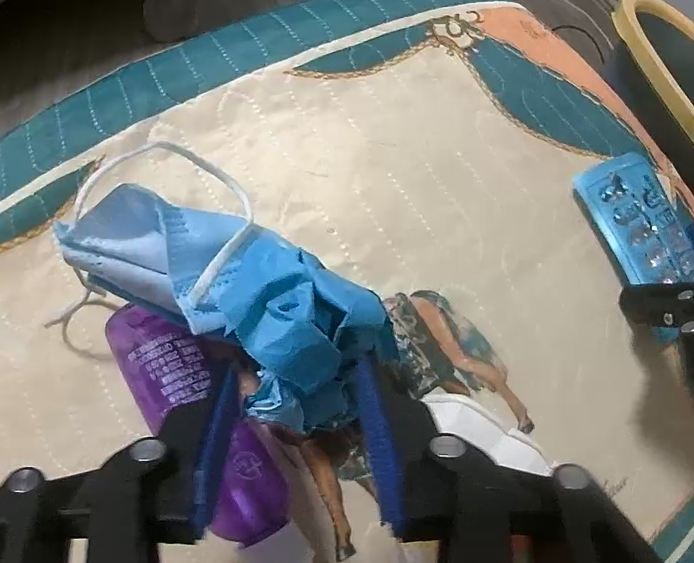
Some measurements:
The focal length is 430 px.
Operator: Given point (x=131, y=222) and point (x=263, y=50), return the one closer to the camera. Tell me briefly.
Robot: Point (x=131, y=222), I think.
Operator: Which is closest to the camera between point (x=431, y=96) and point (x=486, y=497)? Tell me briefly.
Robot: point (x=486, y=497)
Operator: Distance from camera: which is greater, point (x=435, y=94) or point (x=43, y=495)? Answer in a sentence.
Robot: Point (x=435, y=94) is more distant.
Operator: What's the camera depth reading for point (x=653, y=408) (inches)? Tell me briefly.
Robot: Around 6.4 in.
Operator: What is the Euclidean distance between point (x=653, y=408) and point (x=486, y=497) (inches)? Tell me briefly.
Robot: About 6.4 in apart.
